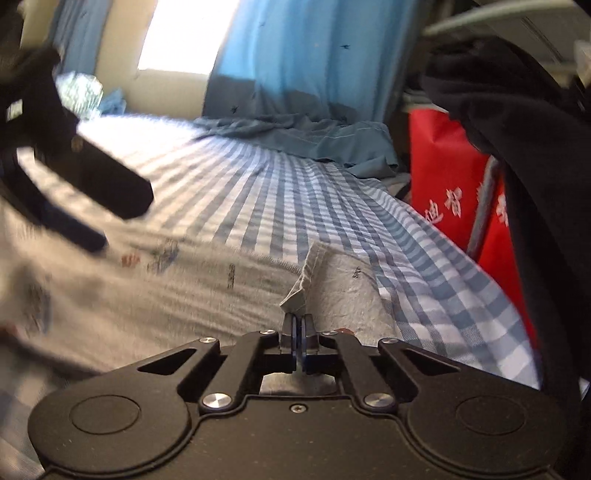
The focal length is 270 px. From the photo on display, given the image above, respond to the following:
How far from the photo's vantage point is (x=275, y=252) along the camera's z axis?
0.283 m

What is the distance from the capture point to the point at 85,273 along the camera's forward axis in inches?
6.24

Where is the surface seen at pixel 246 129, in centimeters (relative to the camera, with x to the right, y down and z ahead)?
(-20.7, -49.2, 99.6)

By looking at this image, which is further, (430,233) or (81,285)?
(430,233)

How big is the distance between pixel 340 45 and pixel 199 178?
1.257 m

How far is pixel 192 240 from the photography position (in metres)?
0.244

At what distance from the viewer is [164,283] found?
183 mm

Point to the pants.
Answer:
[307,281]

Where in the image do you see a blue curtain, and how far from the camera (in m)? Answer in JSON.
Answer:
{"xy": [313, 47], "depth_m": 1.125}

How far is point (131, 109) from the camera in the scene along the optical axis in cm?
117.4

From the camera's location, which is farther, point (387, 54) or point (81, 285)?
point (387, 54)

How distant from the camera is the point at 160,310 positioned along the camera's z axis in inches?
6.35

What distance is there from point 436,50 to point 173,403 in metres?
0.588

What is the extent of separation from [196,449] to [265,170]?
0.623m

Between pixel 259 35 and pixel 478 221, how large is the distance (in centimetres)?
140.0

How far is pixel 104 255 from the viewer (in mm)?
184

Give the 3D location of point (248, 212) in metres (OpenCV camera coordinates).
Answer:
(-0.068, -0.056, 0.361)

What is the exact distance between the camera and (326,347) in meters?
0.096

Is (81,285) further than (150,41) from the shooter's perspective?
No
